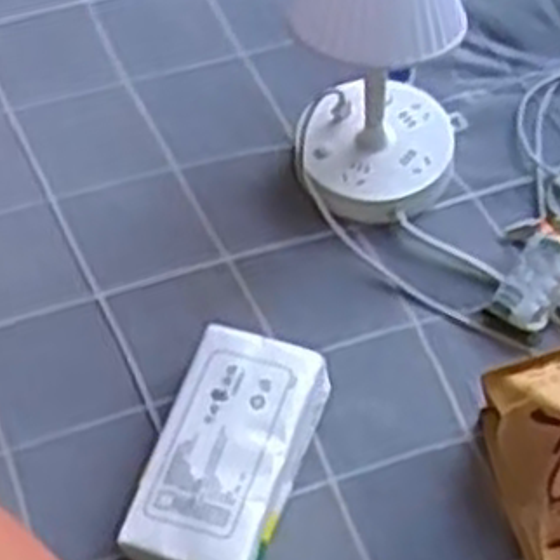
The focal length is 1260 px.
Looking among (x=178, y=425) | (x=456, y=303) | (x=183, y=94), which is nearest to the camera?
(x=178, y=425)

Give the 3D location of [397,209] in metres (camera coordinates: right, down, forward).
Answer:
(0.097, -0.058, 1.036)

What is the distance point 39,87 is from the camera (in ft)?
3.635

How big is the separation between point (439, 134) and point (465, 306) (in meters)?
0.156

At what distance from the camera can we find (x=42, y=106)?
110.1 centimetres

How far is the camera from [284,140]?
1090mm

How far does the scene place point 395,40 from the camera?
93.8 centimetres

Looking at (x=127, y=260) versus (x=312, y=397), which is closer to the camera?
(x=312, y=397)

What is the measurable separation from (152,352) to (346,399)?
0.155m

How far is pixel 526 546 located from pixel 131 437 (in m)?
0.299

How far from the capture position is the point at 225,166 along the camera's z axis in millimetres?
1080

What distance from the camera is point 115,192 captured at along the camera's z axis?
41.82 inches

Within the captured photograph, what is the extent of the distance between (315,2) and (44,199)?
0.284m

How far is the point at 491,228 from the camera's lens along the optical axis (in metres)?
1.035

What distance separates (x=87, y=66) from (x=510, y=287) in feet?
1.400

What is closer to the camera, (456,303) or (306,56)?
(456,303)

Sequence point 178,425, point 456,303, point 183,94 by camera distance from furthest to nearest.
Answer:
point 183,94 > point 456,303 > point 178,425

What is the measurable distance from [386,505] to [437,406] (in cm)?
8.9

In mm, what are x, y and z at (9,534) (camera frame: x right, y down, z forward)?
(-77, 72, 366)

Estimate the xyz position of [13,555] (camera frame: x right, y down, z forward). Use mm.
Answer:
(-74, 76, 357)

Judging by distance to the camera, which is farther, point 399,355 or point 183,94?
point 183,94

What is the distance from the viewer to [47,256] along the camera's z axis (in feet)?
3.361

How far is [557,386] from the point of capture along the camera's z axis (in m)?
0.867
